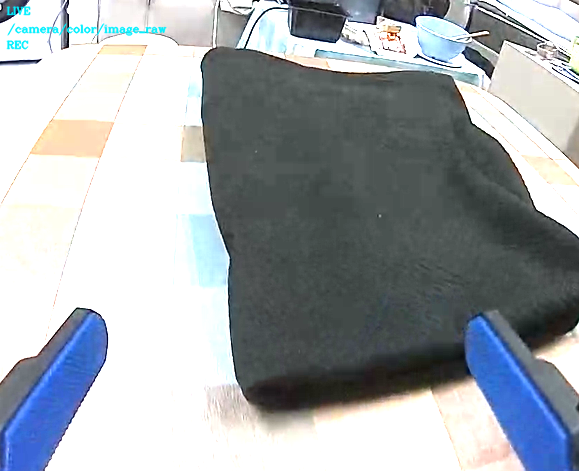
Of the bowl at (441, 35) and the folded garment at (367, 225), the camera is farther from the bowl.
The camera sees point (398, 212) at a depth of 286mm.
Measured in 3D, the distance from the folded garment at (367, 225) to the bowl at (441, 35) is 994mm.
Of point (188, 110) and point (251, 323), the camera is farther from point (188, 110).
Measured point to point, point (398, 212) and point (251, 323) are 139mm apart.
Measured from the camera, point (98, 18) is 1314mm away.
